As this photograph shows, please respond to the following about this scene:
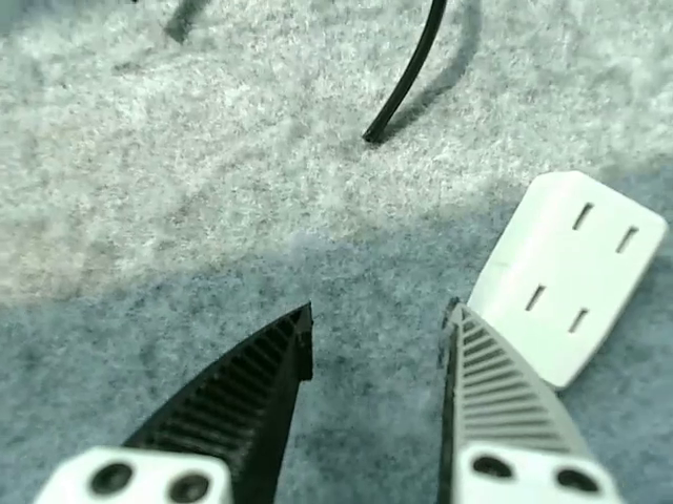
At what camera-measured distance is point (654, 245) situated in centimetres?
11.3

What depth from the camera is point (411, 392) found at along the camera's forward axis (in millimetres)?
130

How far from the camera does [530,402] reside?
0.293 ft

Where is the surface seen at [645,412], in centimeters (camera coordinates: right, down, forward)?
(8.7, 4.5, 13.3)

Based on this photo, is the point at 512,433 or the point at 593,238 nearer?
the point at 512,433

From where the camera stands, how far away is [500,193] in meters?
0.130

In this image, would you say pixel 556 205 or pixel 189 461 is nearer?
pixel 189 461

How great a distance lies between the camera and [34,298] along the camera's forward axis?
132mm

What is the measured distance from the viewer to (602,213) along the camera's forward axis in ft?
0.373

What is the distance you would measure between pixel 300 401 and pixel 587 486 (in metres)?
0.076

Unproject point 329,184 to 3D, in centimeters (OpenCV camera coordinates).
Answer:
(-0.2, -1.9, 12.8)

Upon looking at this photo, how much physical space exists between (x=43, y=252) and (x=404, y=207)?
100 millimetres

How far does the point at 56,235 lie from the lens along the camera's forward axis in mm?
131

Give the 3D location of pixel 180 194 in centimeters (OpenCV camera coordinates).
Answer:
(-4.3, -1.6, 12.9)

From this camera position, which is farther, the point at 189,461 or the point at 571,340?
the point at 571,340

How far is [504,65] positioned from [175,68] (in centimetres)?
9.0

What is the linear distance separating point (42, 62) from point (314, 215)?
87 mm

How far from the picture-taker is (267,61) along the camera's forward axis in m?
0.129

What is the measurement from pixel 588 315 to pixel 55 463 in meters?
0.148

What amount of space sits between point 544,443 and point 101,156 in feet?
0.412

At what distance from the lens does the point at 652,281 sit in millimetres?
132
